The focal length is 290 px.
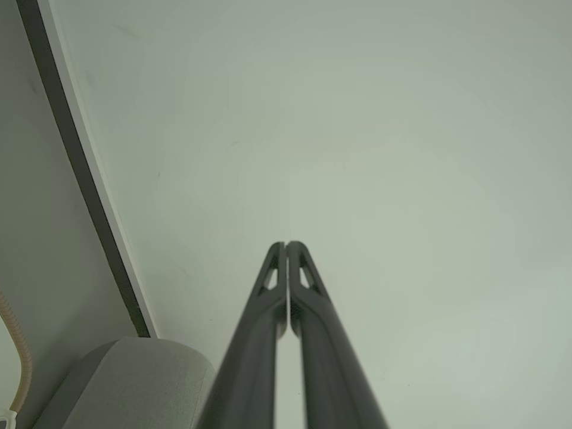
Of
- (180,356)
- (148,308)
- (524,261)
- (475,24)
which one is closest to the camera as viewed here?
(475,24)

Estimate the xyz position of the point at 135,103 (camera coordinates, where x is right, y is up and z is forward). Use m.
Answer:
(-0.308, 0.228, 0.591)

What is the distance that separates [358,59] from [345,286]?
1.856ft

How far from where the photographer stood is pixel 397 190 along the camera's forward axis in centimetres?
67.4

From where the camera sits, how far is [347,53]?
54.3 cm

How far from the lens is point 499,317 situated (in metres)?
0.857

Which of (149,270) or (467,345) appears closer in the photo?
(149,270)

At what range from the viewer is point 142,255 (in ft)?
2.572

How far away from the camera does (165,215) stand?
722 millimetres

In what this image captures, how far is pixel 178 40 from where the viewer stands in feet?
1.763

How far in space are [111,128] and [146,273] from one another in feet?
1.346

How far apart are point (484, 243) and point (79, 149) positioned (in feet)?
3.266

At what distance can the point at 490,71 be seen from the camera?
0.550 meters

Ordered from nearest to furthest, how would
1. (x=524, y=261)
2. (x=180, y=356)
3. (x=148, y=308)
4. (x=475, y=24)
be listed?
(x=475, y=24) → (x=180, y=356) → (x=524, y=261) → (x=148, y=308)

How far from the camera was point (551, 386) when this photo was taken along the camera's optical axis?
3.352 feet

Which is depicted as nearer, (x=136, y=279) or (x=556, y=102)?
(x=556, y=102)

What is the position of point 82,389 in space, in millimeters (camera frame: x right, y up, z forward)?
(-408, -353, 540)

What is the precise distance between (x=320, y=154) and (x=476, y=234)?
45.0 centimetres

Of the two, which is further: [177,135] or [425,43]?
[177,135]

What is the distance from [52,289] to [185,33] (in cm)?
59.6

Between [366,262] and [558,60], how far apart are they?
0.567 meters

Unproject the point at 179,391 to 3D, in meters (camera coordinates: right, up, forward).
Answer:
(-0.218, -0.362, 0.563)

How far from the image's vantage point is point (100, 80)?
571mm
